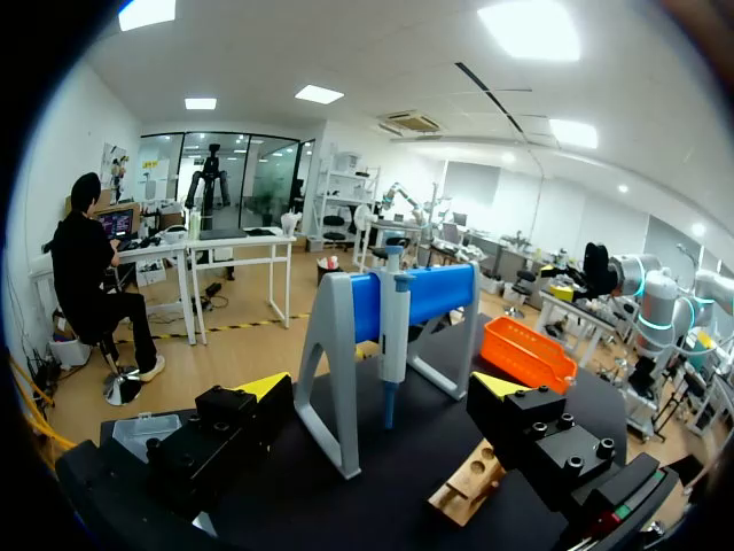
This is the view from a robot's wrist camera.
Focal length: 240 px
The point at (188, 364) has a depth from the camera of 1.21 m.
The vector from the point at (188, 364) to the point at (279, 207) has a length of 4.91 m.
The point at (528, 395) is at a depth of 0.07 m.
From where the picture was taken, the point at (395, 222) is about 3.56 m away.
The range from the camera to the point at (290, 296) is 2.43 m.
